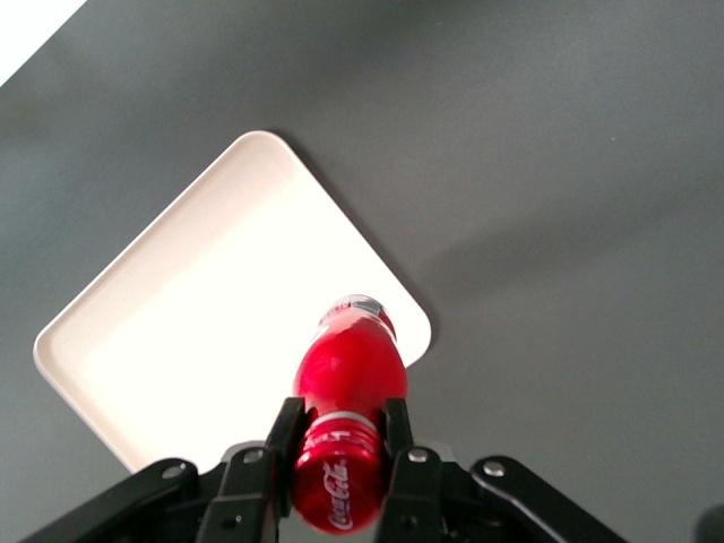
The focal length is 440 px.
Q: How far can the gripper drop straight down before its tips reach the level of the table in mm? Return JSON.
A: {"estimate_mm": 270}
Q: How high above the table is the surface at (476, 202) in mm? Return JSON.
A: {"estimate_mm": 0}
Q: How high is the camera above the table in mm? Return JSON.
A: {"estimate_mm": 410}
